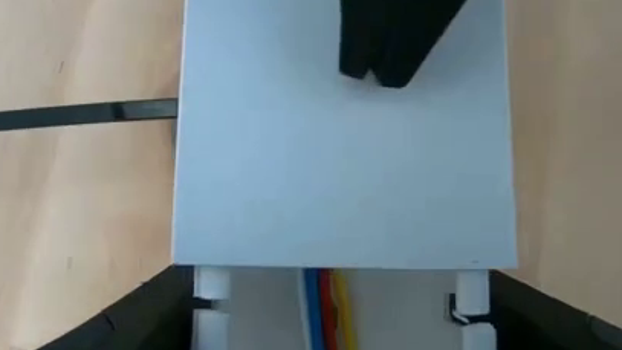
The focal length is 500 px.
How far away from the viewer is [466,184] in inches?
3.24

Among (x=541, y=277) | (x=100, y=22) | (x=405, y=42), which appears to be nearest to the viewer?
(x=405, y=42)

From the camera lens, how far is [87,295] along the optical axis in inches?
5.51

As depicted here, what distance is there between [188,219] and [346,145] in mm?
29

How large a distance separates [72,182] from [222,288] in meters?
0.090

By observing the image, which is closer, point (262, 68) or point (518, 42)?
point (262, 68)

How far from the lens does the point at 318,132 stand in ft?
0.274

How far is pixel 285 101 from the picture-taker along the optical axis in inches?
3.32

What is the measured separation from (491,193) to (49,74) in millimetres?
143

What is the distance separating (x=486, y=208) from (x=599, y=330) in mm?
24

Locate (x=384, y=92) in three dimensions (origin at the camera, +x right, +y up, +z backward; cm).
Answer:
(1.2, 1.4, -8.5)

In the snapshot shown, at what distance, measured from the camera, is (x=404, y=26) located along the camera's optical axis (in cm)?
7.5

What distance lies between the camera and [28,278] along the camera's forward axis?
14.5cm

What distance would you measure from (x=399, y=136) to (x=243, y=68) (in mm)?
29

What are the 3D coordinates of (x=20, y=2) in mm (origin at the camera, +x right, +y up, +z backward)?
(-100, 59, -167)

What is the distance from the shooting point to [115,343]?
0.064 m

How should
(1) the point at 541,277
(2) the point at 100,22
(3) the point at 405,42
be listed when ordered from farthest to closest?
(2) the point at 100,22, (1) the point at 541,277, (3) the point at 405,42

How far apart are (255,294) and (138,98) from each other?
0.070 metres

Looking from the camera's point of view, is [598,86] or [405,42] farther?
[598,86]

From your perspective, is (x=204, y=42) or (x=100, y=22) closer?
(x=204, y=42)

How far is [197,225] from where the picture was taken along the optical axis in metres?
0.080

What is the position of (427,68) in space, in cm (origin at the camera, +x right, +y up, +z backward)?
(2.0, 1.8, -8.7)

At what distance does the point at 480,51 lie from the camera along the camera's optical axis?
8.7 cm
